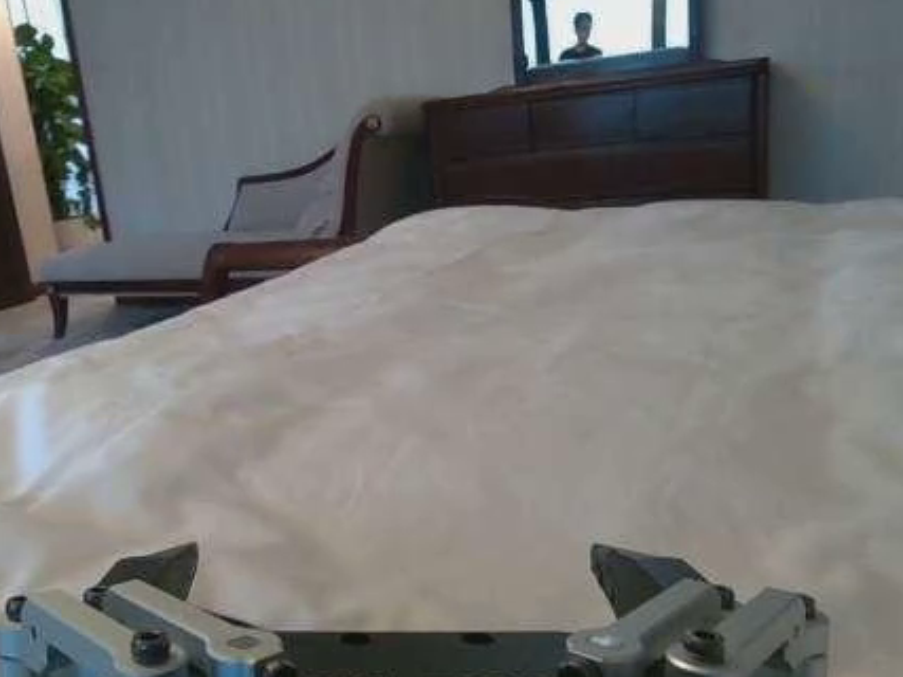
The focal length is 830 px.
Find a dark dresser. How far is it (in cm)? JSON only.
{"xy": [677, 132], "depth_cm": 267.2}
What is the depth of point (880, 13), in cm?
272.8
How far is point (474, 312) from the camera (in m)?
0.742
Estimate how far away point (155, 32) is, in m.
4.035
